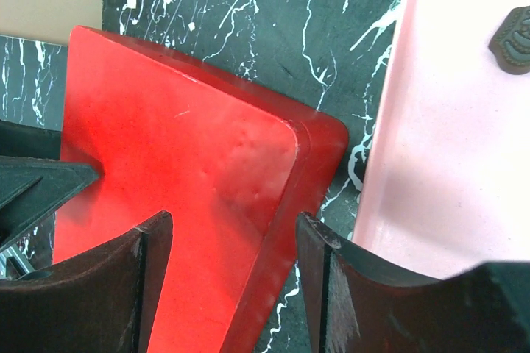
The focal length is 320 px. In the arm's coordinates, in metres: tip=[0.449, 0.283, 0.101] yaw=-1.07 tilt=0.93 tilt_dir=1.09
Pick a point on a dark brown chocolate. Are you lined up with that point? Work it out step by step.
Dark brown chocolate: at (526, 38)
Where the gripper would land if lowered straight down: (248, 212)
Offset right in the image ≈ 0.104 m
Offset up in the image ≈ 0.077 m
Image right, in the arm's axes = (cos(yaw), sin(yaw)) = (cos(-1.07), sin(-1.07)) = (0.480, -0.877)
Image up, in the arm's axes = (-sin(yaw), cos(yaw)) = (0.877, 0.480)
Move = offset right · image right + offset up · image up = 0.104 · (0.480, -0.877) + 0.077 · (0.877, 0.480) = (0.117, -0.054) m
New position = tip + move = (0.449, 0.283) + (0.117, -0.054) = (0.566, 0.229) m
Length of the move = √(0.117² + (-0.054)²) = 0.129 m
Lined up (within 0.02 m)? 0.129 ≥ 0.02, so no
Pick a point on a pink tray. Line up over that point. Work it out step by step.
Pink tray: at (461, 196)
Where the gripper would land if lowered straight down: (248, 212)
Offset right in the image ≈ 0.086 m
Offset up in the image ≈ 0.008 m
Image right, in the arm's axes = (cos(yaw), sin(yaw)) = (cos(-1.07), sin(-1.07)) = (0.480, -0.877)
Image up, in the arm's axes = (-sin(yaw), cos(yaw)) = (0.877, 0.480)
Move = offset right · image right + offset up · image up = 0.086 · (0.480, -0.877) + 0.008 · (0.877, 0.480) = (0.048, -0.072) m
New position = tip + move = (0.449, 0.283) + (0.048, -0.072) = (0.497, 0.211) m
Length of the move = √(0.048² + (-0.072)²) = 0.087 m
Lined up to begin with (within 0.02 m)? 0.087 ≥ 0.02, so no
